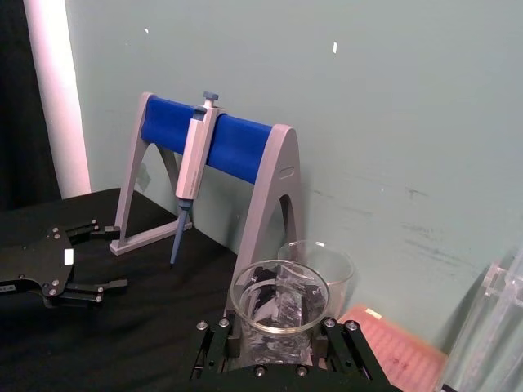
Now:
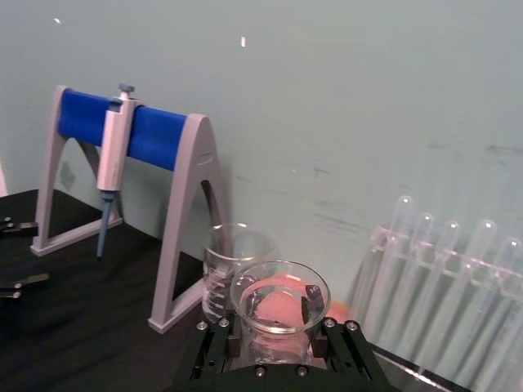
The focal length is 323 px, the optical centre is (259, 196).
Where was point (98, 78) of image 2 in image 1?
[180, 86]
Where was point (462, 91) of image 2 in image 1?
out of view
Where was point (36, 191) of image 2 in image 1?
[117, 192]
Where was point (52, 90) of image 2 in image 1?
[138, 96]
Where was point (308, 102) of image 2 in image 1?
[407, 114]
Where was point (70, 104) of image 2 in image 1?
[154, 111]
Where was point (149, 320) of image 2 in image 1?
hidden
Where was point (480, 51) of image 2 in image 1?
out of view
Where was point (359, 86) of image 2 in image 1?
[477, 97]
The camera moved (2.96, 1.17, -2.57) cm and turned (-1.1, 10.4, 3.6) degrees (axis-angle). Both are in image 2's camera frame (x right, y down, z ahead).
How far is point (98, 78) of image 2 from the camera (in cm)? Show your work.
Same point in image 1: (180, 86)
Lens distortion: small
With the camera's turn undone = (180, 86) rotated by (1.1, -10.4, -3.6) degrees = (106, 79)
Parallax in x = 106 - 98 = 8 px, too small to triangulate
Depth: about 58.7 cm
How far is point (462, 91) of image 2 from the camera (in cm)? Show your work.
Same point in image 1: out of view, so can't triangulate
Depth: about 30.3 cm
